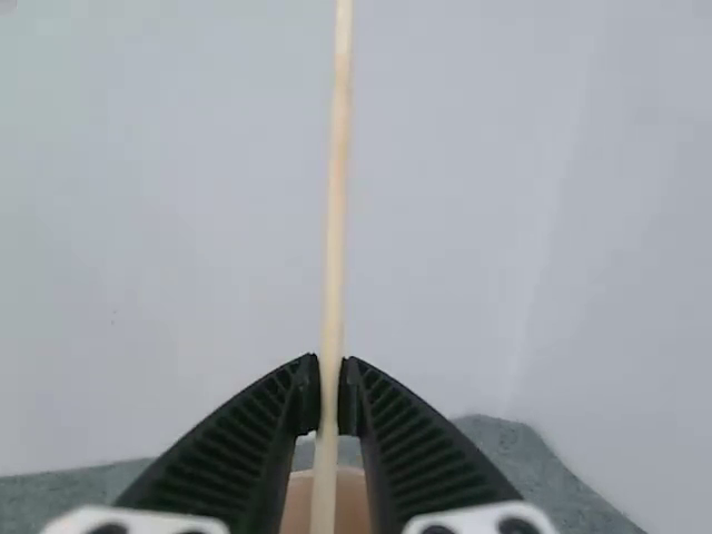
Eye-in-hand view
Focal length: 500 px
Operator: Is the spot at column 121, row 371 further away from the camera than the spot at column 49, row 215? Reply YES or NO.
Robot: YES
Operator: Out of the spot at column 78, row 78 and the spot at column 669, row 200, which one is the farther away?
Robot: spot at column 669, row 200
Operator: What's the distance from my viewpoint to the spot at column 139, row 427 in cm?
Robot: 43.1
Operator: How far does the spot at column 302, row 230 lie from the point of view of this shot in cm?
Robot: 43.1
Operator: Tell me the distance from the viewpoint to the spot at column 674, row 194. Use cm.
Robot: 41.1
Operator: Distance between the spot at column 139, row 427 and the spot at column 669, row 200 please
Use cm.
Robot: 48.0
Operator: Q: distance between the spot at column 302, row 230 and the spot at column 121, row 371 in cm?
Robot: 18.6
